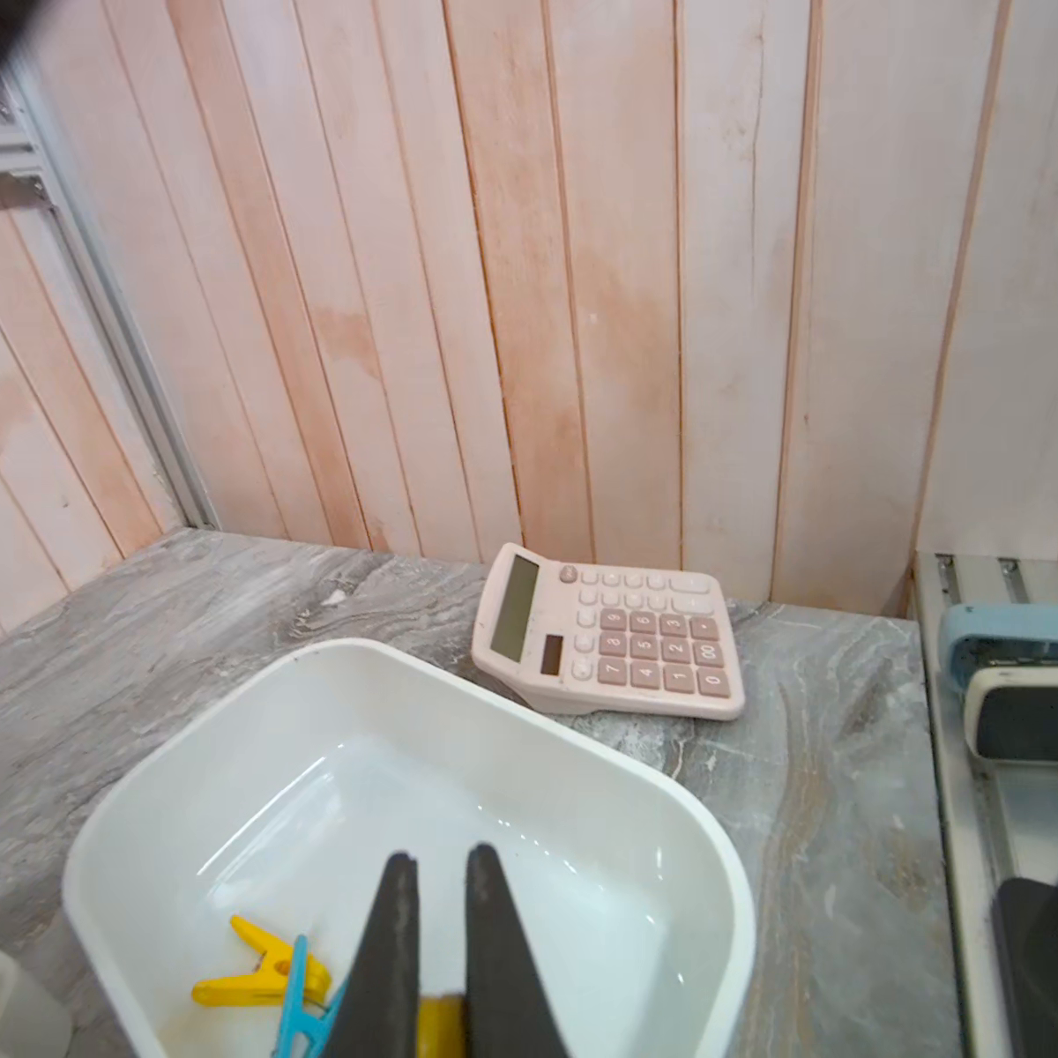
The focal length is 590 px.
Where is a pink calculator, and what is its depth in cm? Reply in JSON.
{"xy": [597, 637], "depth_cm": 34.7}
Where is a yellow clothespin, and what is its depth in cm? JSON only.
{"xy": [256, 989], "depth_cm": 23.2}
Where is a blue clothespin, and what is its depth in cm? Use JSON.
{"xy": [297, 1023], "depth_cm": 21.9}
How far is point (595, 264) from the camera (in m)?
0.401
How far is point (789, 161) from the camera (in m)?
0.326
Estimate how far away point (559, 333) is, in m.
0.435
